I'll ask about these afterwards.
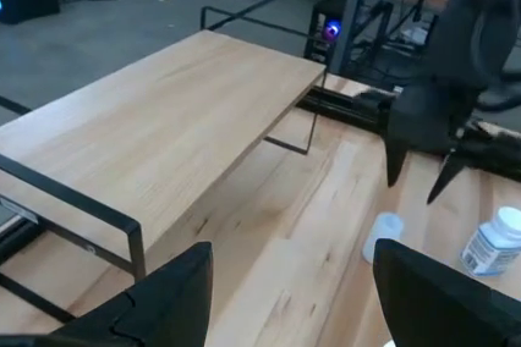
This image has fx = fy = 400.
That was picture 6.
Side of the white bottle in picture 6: right.
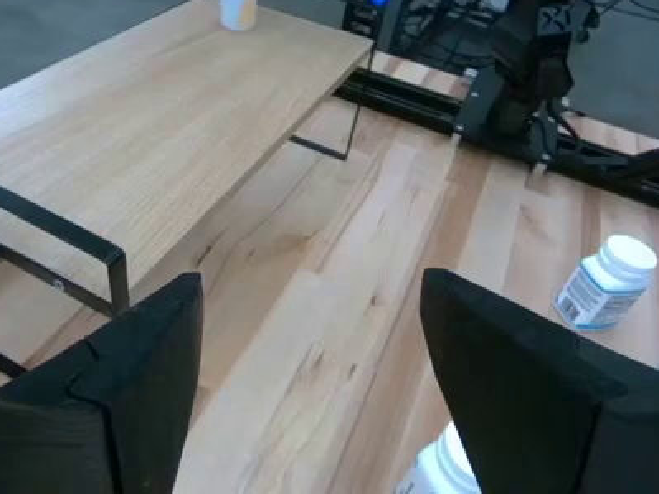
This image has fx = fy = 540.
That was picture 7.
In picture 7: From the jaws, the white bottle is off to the right as seen in the photo.
